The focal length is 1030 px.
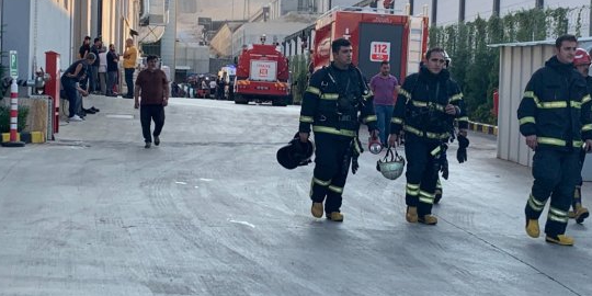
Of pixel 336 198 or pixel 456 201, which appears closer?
pixel 336 198

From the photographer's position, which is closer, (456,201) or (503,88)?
(456,201)

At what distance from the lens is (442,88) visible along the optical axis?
10.8m

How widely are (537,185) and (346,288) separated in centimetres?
306

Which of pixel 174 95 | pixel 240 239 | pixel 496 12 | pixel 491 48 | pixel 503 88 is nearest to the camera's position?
pixel 240 239

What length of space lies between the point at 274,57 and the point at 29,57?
24.6 meters

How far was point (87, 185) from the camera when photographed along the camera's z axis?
1298 centimetres

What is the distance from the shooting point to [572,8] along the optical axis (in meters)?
27.3

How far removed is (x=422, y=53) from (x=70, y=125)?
8971 millimetres

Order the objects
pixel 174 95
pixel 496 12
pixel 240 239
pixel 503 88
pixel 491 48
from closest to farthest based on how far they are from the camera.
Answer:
pixel 240 239 < pixel 503 88 < pixel 491 48 < pixel 496 12 < pixel 174 95

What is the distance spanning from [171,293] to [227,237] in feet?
7.56

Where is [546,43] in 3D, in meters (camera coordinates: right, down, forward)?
(4.10, -1.71, 16.72)

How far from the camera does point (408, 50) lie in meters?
25.8

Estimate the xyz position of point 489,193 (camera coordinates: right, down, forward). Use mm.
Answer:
(2627, 618, 13894)

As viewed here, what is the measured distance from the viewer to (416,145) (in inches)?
421

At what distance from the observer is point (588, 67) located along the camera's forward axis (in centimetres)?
1150

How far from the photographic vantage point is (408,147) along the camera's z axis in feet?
35.3

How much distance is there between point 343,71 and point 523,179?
6.15 meters

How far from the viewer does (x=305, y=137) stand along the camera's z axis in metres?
10.8

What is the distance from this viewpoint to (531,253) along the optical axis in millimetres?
9368

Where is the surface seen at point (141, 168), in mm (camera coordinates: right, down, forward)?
(-2259, 297, 15143)

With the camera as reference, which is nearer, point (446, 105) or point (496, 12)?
point (446, 105)

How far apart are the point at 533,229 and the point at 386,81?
9.95 meters
